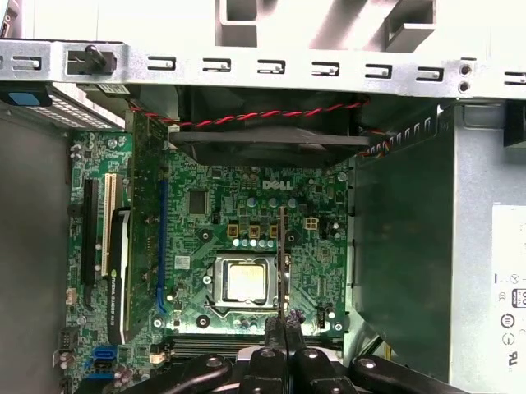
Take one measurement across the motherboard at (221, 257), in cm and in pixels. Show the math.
True span ≈ 24.4 cm
Opposite edges: (69, 251), (346, 262)
Span in pixels = √((346 − 69)² + (262 − 251)²) = 277 px
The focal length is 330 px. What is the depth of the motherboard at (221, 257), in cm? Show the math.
Depth = focal length × true span / span in pixels = 330 × 24.4 / 277 = 29.1 cm
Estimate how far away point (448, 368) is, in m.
0.147
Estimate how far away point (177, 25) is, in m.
0.301
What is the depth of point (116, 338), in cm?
21.5
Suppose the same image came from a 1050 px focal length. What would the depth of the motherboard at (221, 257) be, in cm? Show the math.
Depth = focal length × true span / span in pixels = 1050 × 24.4 / 277 = 92.5 cm
